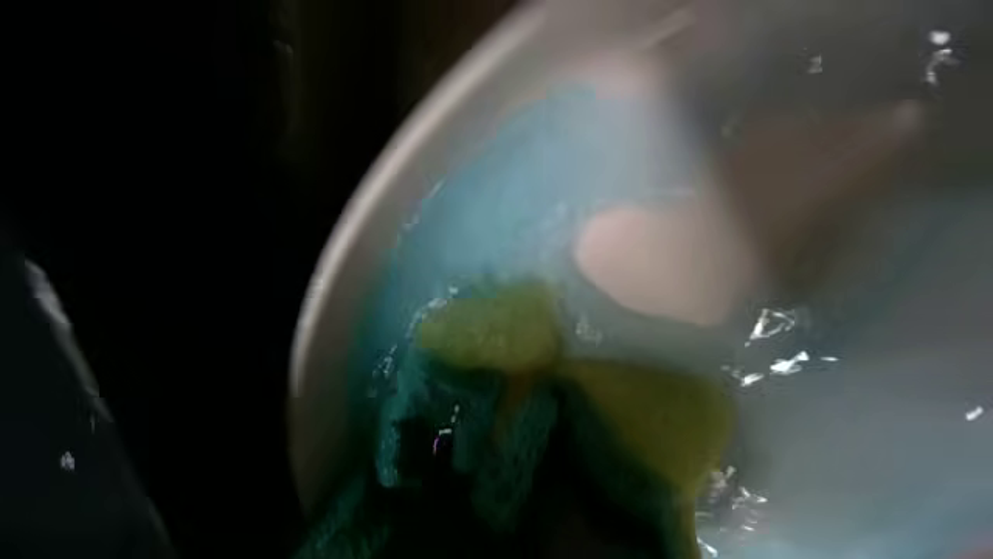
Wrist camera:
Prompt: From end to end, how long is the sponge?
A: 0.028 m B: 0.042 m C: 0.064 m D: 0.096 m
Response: A

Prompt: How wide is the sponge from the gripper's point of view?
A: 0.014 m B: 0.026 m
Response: A

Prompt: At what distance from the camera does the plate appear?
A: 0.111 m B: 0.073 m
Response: A

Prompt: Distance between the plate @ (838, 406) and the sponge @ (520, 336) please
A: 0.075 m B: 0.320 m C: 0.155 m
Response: A

